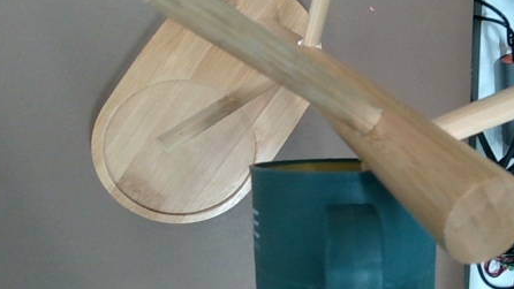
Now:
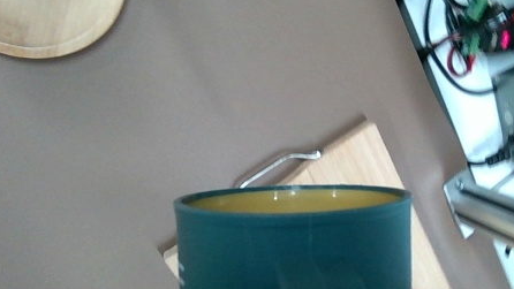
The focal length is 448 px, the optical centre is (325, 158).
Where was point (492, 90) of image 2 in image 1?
[511, 288]
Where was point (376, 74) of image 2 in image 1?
hidden
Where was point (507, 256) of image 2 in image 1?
out of view
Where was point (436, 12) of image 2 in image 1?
hidden
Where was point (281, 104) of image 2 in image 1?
hidden
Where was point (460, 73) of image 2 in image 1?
[491, 272]
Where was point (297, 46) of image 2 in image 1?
hidden
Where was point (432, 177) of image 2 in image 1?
out of view
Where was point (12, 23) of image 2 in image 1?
[155, 193]
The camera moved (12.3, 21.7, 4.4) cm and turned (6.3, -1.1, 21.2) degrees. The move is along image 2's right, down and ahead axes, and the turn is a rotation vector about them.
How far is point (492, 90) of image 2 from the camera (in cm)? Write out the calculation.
Match in image 1: (511, 288)
Lens distortion: small
With the camera's turn undone = (511, 288) rotated by (-6.3, 1.1, -21.2) degrees = (572, 261)
Parallax in y = 261 - 90 = 171 px
Pixels from centre = 261 - 158 = 103 px
Depth = (focal length * move down - pixels from centre * move ahead) / parallax = (448 * 21.7 - 103 * 4.4) / 171 = (9721.6 - 453.2) / 171 = 9268.4 / 171 = 54.2 cm
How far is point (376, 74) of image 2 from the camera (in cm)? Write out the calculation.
Match in image 1: hidden, so can't triangulate
Depth ~ 46.2 cm
